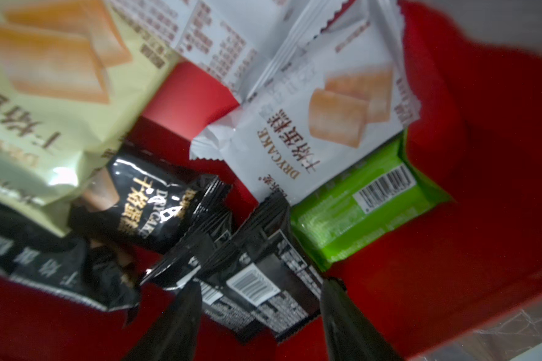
- What distance lies between the black barcode packet at [258, 295] and the tips of the gripper in m? Just the number.
= 0.009
